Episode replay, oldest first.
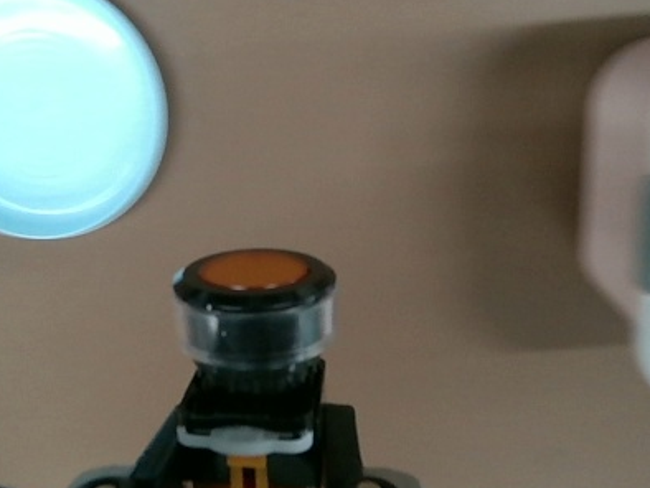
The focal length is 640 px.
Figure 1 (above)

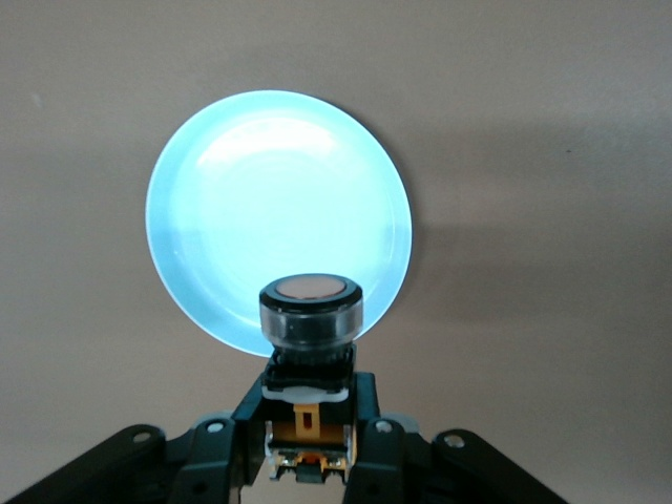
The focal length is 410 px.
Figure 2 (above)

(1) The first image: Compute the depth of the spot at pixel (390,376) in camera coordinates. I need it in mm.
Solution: Roughly 532 millimeters.
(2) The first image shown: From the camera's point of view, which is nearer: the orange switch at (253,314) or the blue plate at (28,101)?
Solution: I'd say the orange switch.
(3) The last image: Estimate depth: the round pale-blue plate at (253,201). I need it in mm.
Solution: 284 millimeters, roughly.
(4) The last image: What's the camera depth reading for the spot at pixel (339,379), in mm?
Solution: Approximately 128 millimeters.
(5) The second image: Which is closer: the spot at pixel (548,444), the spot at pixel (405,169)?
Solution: The spot at pixel (405,169) is closer.
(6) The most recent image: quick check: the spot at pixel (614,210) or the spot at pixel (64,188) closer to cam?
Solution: That would be the spot at pixel (614,210).
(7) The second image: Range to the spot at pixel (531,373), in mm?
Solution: Maybe 299 millimeters.
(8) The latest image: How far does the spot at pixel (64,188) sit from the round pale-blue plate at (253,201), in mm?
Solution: Roughly 152 millimeters.
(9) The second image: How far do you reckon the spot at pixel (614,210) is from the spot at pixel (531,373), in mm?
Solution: roughly 128 millimeters
